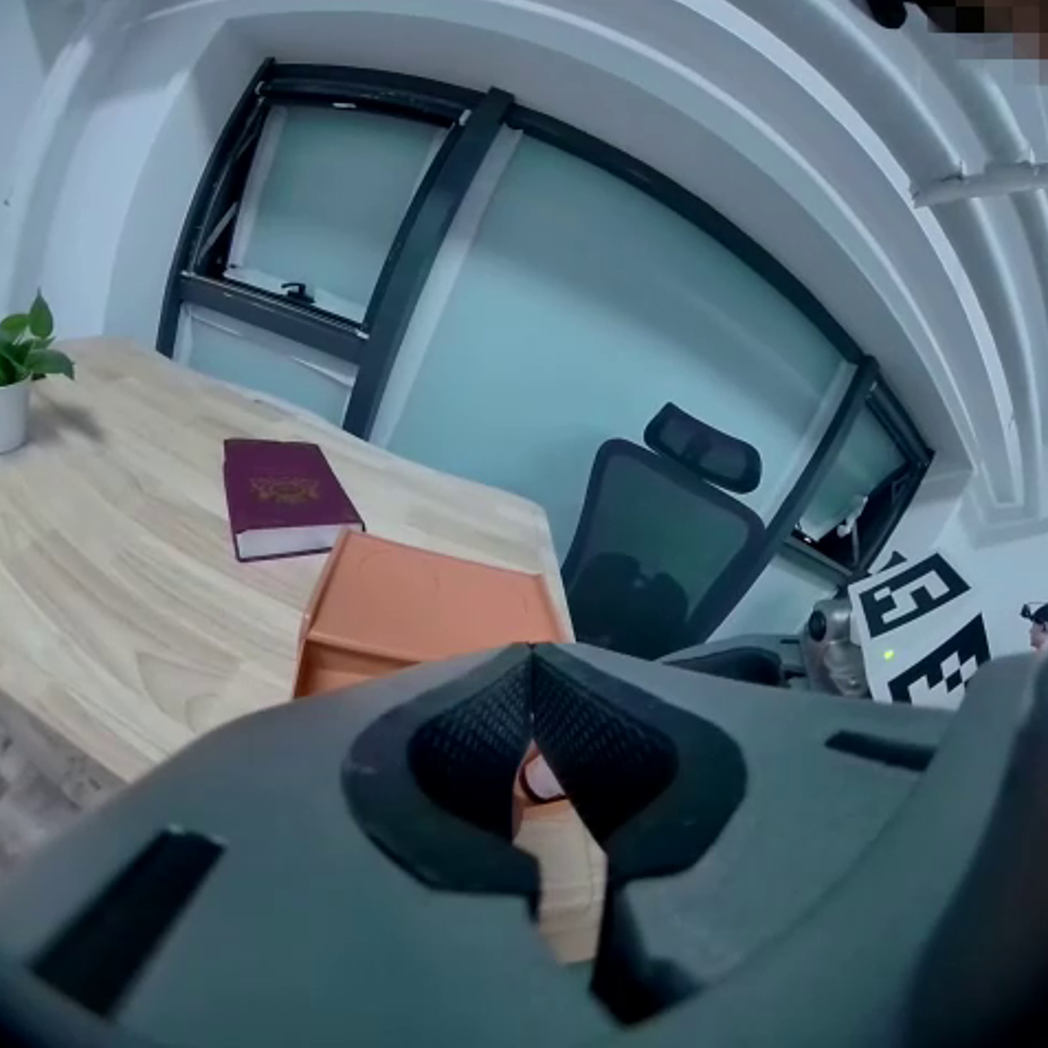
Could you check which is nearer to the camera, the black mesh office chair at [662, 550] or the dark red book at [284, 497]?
The dark red book.
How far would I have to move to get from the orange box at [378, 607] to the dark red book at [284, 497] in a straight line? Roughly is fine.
It's about 22 centimeters.
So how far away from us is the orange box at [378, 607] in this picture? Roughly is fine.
The depth is 27 centimeters.
